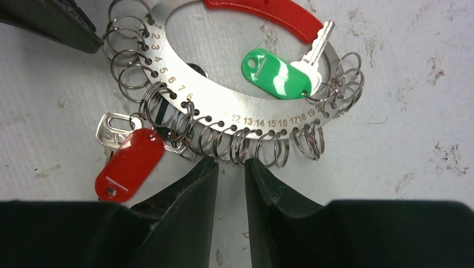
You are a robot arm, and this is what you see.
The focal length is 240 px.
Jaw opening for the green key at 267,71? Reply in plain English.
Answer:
To grasp the green key at 267,71, the gripper must open about 0.023 m.
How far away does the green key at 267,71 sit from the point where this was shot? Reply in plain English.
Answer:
The estimated depth of the green key at 267,71 from the camera is 0.154 m.
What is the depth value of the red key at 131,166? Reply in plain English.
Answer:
From the lens, the red key at 131,166 is about 0.139 m away.
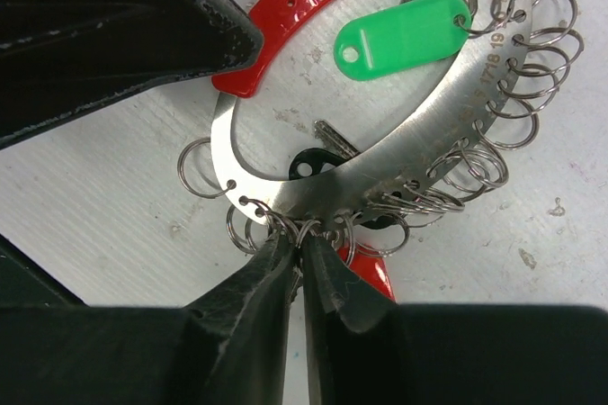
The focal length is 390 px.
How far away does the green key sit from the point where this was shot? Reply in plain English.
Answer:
The estimated depth of the green key from the camera is 0.139 m.
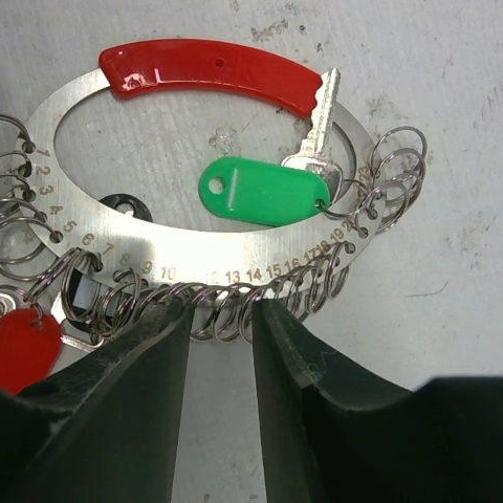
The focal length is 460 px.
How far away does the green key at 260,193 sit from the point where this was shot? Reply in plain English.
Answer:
The estimated depth of the green key at 260,193 from the camera is 0.165 m.
